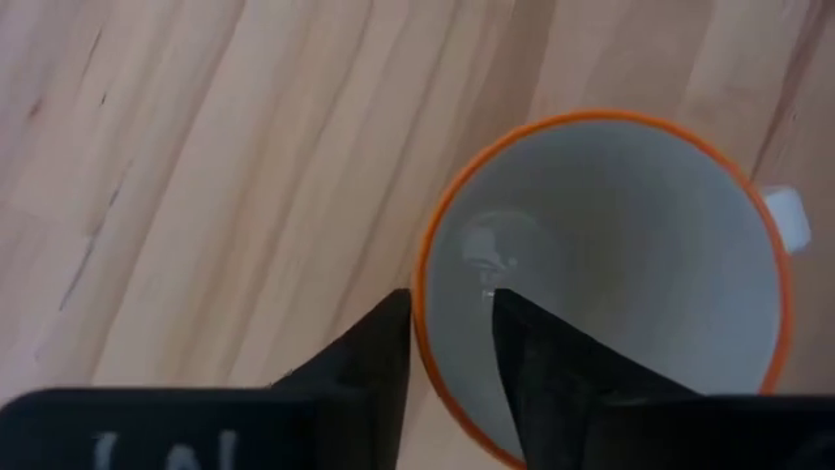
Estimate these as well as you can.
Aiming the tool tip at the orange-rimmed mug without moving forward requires 0.045 meters to the right and 0.018 meters up.
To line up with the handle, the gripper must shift right.
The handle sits 0.207 meters from the camera.
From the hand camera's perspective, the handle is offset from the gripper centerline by 0.002 meters up.
